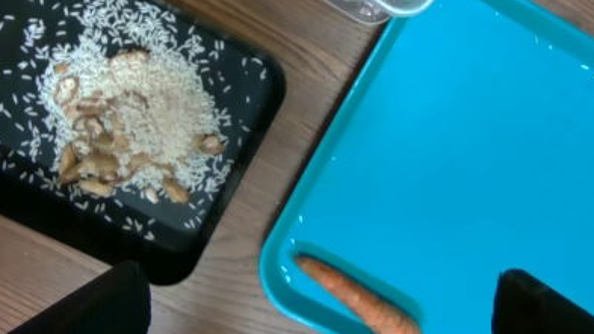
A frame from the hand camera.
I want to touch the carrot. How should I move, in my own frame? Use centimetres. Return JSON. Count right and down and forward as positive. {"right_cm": 4.8, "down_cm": 24.0, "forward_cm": 20.4}
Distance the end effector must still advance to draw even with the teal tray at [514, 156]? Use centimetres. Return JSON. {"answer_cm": 26.7}
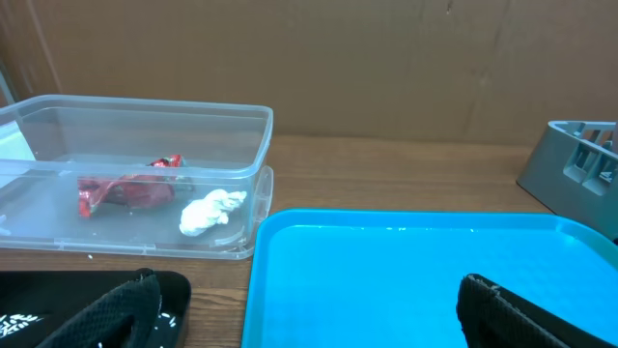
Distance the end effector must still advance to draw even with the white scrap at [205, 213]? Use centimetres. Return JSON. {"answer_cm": 18.8}
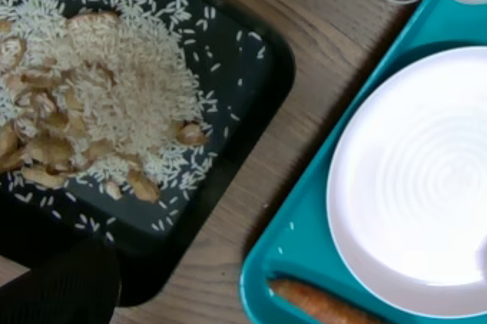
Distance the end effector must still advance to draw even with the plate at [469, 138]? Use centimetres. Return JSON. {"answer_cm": 19.3}
